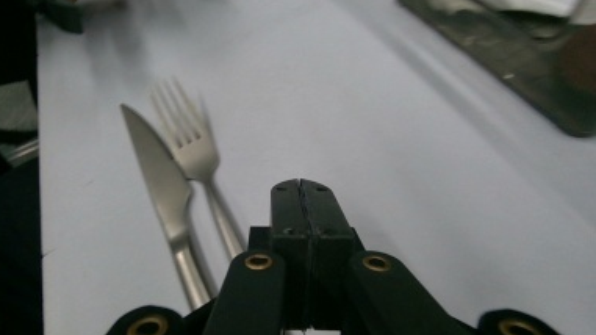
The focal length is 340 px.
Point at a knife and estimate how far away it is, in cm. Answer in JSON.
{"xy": [168, 187], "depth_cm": 18.5}
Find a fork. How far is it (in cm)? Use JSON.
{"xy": [186, 132], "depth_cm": 20.7}
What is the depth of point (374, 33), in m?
0.220
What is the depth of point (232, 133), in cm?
20.0
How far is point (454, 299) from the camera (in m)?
0.132
